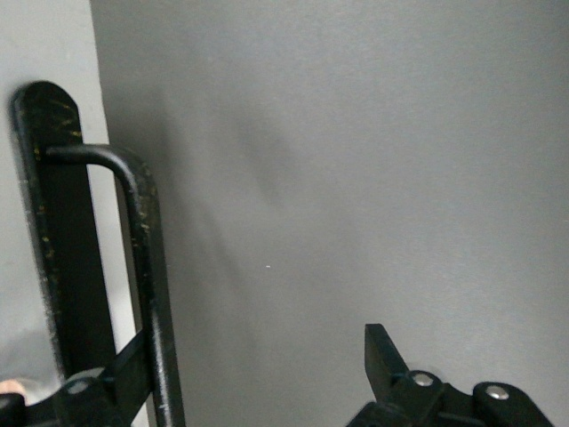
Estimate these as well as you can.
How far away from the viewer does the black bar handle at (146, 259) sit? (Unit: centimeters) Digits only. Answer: 11.8
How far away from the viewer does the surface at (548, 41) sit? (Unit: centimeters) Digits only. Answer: 23.3
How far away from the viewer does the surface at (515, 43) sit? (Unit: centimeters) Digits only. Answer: 23.5
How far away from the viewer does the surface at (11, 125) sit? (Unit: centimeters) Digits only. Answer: 12.3
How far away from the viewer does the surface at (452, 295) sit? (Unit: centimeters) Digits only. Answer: 27.3
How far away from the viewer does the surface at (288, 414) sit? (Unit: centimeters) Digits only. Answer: 30.6
